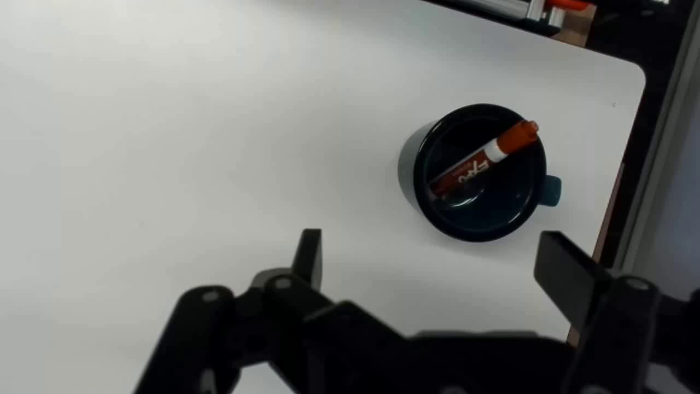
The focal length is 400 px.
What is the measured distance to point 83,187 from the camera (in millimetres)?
369

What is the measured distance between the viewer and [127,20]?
1.157 feet

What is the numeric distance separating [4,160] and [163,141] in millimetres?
140

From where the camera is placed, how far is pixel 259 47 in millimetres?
363

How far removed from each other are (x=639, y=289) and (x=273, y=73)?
328 mm

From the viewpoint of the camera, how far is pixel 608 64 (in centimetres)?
38.7

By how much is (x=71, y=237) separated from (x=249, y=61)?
23.4cm

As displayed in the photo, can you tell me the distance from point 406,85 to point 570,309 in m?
0.282

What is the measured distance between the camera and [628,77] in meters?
0.390

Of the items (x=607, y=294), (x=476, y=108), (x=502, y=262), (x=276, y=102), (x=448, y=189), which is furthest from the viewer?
(x=502, y=262)

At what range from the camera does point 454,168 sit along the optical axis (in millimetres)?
330

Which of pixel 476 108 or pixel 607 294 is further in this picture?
pixel 476 108

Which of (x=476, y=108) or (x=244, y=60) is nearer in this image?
(x=476, y=108)

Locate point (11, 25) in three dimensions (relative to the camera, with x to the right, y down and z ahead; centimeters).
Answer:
(-29.5, -15.0, 34.7)

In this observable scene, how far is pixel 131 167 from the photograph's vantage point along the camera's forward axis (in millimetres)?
369

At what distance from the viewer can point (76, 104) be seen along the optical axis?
359 millimetres

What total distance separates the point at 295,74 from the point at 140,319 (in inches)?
10.92

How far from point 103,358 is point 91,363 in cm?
1.3

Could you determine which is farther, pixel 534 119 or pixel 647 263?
pixel 647 263

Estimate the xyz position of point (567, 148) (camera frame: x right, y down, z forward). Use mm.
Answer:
(211, -49, 395)

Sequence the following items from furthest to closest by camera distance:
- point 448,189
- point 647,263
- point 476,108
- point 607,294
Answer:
point 647,263 > point 448,189 > point 476,108 > point 607,294

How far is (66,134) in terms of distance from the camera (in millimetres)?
362

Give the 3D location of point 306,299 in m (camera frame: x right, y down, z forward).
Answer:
(-0.012, 0.027, 0.108)
